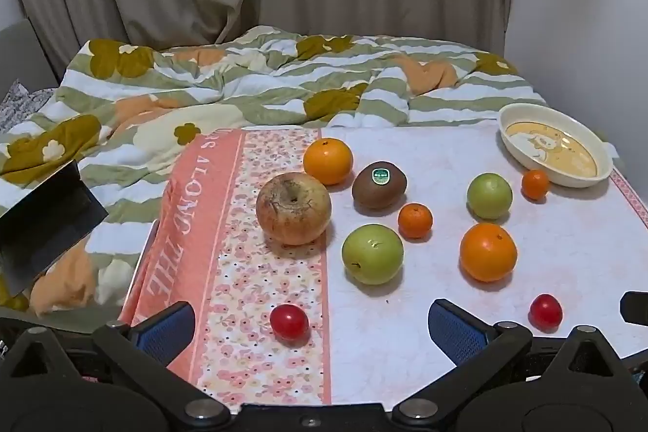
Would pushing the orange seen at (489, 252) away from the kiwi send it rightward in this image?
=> yes
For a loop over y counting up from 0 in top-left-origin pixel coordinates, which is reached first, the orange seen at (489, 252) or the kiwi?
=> the kiwi
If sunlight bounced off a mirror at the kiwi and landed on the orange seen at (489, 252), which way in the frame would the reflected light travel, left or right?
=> right
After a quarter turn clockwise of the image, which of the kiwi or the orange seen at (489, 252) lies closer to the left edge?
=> the orange
